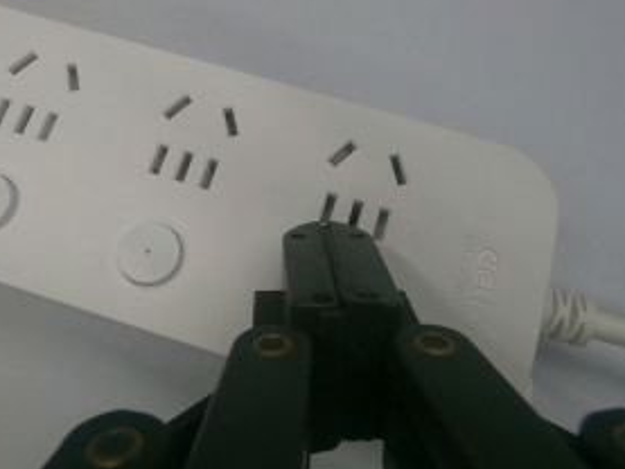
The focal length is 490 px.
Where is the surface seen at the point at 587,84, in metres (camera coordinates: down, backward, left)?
(-0.049, -0.166, -0.089)

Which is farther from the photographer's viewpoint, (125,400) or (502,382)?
(125,400)

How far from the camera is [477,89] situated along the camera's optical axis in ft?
0.532

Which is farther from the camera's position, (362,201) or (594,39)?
(594,39)

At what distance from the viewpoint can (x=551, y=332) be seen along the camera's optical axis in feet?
0.421

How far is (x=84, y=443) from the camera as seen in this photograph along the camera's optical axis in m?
0.055

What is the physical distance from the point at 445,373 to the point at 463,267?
0.052 metres

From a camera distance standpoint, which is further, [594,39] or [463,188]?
[594,39]

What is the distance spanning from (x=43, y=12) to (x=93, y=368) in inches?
4.66

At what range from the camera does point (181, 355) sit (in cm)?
13.3

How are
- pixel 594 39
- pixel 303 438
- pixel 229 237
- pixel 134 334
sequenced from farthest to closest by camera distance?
pixel 594 39, pixel 134 334, pixel 229 237, pixel 303 438

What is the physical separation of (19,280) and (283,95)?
0.246 ft

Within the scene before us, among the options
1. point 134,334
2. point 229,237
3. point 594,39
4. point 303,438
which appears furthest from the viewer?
point 594,39

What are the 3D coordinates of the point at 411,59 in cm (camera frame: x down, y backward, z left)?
(-5.7, -16.3, -3.2)

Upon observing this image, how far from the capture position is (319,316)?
0.241 ft

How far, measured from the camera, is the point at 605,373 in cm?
14.3

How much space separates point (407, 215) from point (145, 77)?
72 mm

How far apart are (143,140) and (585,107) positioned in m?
0.138

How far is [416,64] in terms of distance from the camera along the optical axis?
16.3cm

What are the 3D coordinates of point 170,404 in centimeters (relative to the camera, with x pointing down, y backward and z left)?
(4.6, -13.0, 3.9)

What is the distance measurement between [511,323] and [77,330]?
4.39 inches

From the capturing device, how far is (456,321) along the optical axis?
0.110m

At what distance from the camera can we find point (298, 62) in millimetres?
159
